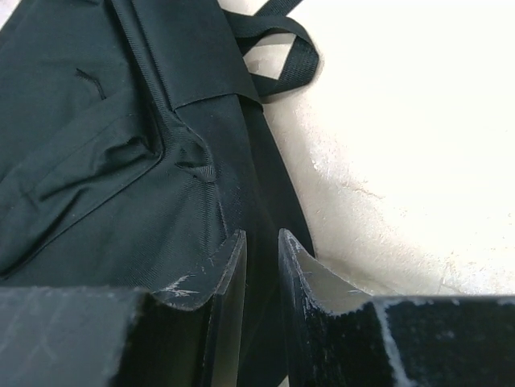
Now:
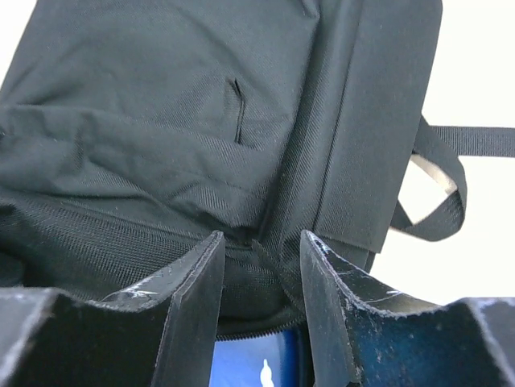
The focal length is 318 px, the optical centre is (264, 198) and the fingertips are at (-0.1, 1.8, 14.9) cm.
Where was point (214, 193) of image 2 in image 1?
[107, 137]
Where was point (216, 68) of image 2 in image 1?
[70, 77]
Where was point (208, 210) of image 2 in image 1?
[108, 147]
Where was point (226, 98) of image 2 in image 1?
[85, 87]
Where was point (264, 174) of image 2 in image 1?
[128, 101]
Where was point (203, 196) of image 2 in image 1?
[102, 145]
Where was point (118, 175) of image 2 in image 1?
[60, 191]
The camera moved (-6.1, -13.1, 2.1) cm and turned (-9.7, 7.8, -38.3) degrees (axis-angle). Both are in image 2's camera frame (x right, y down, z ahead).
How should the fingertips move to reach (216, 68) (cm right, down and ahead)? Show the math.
Same point in image 1: (70, 77)
Lens distortion: small
Without the rotation = (70, 77) rotated by (9.7, -7.8, 38.3) degrees = (146, -134)
Disparity in y = -134 - 68 = -202 px
Pixels from centre = -134 - 198 = -332 px
Depth = (focal length * move down - pixels from centre * move ahead) / disparity = (318 * (-13.1) - (-332) * 2.1) / (-202) = (-4165.8 - (-697.2)) / (-202) = -3468.6 / (-202) = 17.2 cm
Right of the camera = (x - centre x) * depth / focal length = (216 - 264) * 17.2 / 318 = -2.6 cm
Down from the camera = (y - centre y) * depth / focal length = (68 - 198) * 17.2 / 318 = -7.0 cm
Offset = (right, down, depth) - fingertips = (-2.6, -7.0, 17.2) - (-0.1, 1.8, 14.9) = (-2.5, -8.8, 2.3) cm
Between the fingers? no
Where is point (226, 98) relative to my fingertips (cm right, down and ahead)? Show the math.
Same point in image 1: (85, 87)
Lens distortion: small
Without the rotation = (85, 87) rotated by (9.7, -7.8, 38.3) degrees = (154, -109)
Disparity in y = -109 - 98 = -207 px
Pixels from centre = -109 - 198 = -307 px
Depth = (focal length * move down - pixels from centre * move ahead) / disparity = (318 * (-13.1) - (-307) * 2.1) / (-207) = (-4165.8 - (-644.7)) / (-207) = -3521.1 / (-207) = 17.0 cm
Right of the camera = (x - centre x) * depth / focal length = (226 - 264) * 17.0 / 318 = -2.0 cm
Down from the camera = (y - centre y) * depth / focal length = (98 - 198) * 17.0 / 318 = -5.3 cm
Offset = (right, down, depth) - fingertips = (-2.0, -5.3, 17.0) - (-0.1, 1.8, 14.9) = (-1.9, -7.1, 2.1) cm
Between the fingers? no
